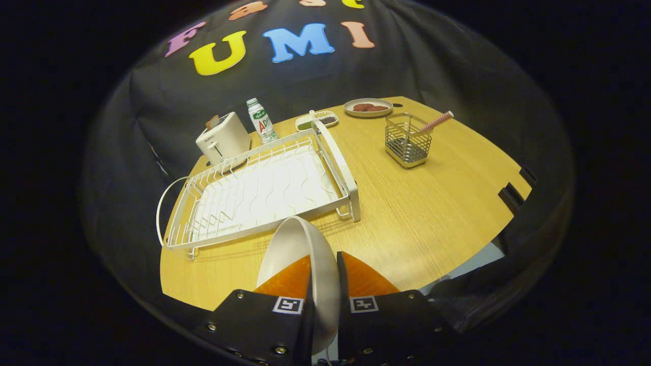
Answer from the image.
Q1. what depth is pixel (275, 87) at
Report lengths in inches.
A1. 25.6 in

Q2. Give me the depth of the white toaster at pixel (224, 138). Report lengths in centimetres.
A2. 38.0 cm

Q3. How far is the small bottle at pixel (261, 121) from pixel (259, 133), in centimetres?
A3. 5.1 cm

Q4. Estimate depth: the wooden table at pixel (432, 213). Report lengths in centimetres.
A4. 22.4 cm

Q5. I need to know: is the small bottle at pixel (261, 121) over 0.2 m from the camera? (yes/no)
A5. yes

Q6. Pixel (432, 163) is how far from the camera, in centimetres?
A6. 30.1 cm

